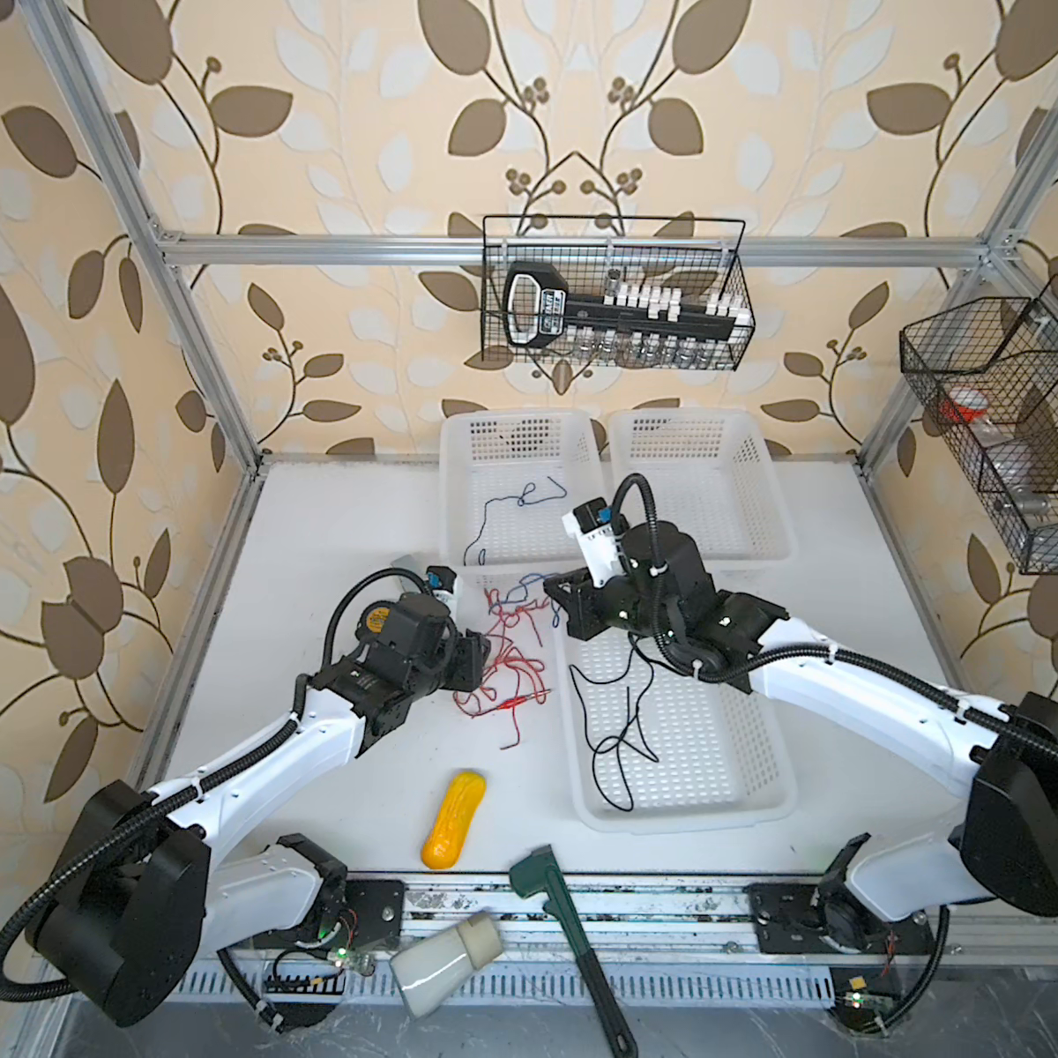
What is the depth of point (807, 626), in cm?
56.7
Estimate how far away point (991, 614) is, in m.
0.955
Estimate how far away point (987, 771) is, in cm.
43.1
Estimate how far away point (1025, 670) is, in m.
0.883
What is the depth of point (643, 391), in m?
1.147
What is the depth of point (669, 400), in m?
1.161
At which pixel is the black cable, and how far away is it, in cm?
(634, 806), 82.2 cm
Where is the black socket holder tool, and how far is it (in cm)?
(538, 306), 85.1 cm
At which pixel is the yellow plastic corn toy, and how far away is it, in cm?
(462, 802), 80.3 cm
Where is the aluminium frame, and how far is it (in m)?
(396, 912), 0.749 m
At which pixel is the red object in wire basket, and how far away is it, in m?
(970, 404), 0.816 m
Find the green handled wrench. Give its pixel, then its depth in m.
(539, 872), 0.775 m
